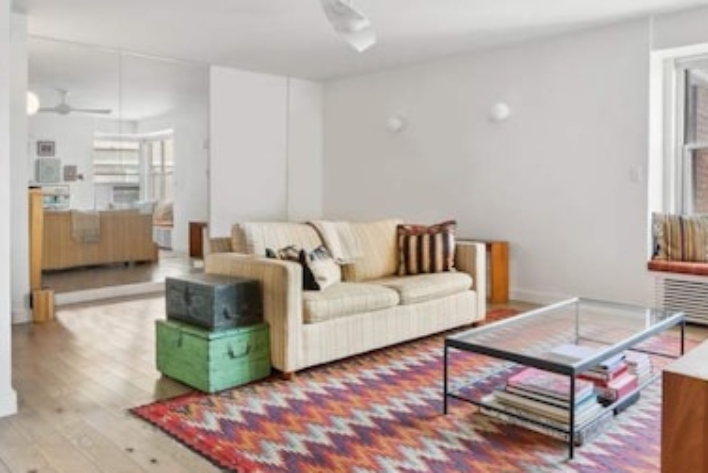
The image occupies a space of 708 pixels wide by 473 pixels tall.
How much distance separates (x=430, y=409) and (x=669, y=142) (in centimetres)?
352

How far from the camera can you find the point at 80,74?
529 centimetres

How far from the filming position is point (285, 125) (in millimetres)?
6966

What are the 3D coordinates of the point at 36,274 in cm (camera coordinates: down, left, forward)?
(30, 257, 457)

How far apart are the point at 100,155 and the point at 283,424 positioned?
3.79 meters

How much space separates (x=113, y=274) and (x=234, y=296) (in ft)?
9.93

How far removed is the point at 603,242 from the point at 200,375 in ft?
11.8

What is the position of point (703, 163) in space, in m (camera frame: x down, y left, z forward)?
(-0.62, -2.89, 4.91)

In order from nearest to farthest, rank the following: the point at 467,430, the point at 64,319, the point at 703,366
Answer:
the point at 703,366, the point at 467,430, the point at 64,319

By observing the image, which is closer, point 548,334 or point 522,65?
point 548,334

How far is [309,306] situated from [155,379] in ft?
3.06

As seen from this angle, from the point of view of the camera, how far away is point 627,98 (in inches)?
188

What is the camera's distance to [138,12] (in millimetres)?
4305

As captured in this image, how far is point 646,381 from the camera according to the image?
2917mm

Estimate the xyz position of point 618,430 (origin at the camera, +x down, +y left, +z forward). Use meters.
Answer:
(0.83, -1.14, 2.61)

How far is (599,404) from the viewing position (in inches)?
105

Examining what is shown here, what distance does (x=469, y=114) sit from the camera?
18.9ft

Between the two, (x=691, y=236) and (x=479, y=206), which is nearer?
(x=691, y=236)

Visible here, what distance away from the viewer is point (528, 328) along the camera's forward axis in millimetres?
3045

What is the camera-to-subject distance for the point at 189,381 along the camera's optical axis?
9.87 feet

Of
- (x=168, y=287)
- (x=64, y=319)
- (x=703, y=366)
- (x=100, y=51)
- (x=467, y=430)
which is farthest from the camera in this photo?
(x=100, y=51)

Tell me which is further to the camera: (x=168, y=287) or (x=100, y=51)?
(x=100, y=51)

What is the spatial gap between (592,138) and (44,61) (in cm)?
487
